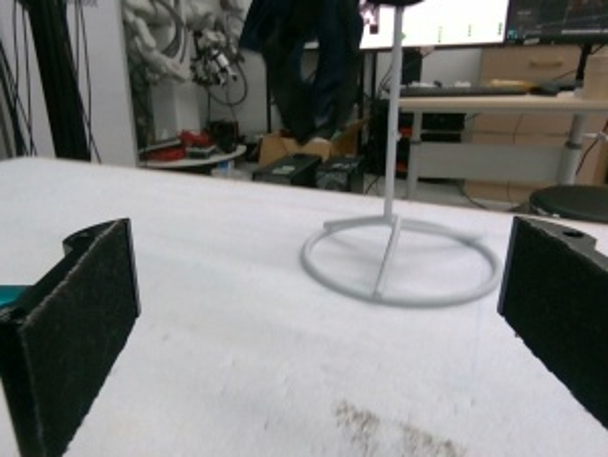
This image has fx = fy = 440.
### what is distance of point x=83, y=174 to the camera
55 centimetres

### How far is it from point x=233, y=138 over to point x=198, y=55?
63 centimetres

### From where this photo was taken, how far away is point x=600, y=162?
220 centimetres

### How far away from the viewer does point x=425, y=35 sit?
162 centimetres

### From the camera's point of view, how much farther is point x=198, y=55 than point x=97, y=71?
72 centimetres

